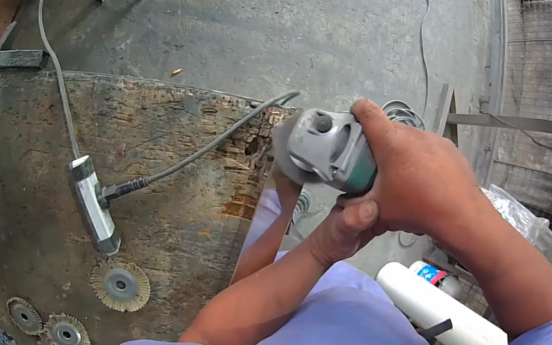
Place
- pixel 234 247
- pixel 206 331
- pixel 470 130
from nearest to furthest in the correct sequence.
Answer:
pixel 206 331 → pixel 234 247 → pixel 470 130

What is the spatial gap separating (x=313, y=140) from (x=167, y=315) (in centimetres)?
34.7

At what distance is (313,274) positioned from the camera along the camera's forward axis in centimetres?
30.7

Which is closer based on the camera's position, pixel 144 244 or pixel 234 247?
pixel 144 244

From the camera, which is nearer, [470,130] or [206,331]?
[206,331]

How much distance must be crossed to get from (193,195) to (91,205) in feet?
0.451

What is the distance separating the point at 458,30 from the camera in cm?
141.2

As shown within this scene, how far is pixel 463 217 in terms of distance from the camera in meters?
0.175

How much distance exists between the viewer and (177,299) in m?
0.378

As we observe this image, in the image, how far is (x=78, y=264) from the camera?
0.316m

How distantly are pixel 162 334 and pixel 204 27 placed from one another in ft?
3.505

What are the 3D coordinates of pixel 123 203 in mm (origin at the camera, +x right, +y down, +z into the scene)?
(-203, 37, 328)

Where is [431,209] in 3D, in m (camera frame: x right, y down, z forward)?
(0.117, 0.026, 0.185)

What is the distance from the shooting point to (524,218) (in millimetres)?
1014

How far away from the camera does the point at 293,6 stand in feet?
3.565

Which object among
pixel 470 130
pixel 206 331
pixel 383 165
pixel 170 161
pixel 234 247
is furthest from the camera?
pixel 470 130

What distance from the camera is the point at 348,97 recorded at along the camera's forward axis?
4.023 feet

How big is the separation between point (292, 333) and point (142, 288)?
0.748ft

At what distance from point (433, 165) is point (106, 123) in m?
0.359

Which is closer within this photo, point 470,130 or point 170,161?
point 170,161

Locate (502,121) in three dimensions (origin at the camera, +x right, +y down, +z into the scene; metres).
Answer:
(1.192, -0.304, 1.107)

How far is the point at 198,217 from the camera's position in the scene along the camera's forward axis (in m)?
0.368

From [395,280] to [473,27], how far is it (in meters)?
1.905
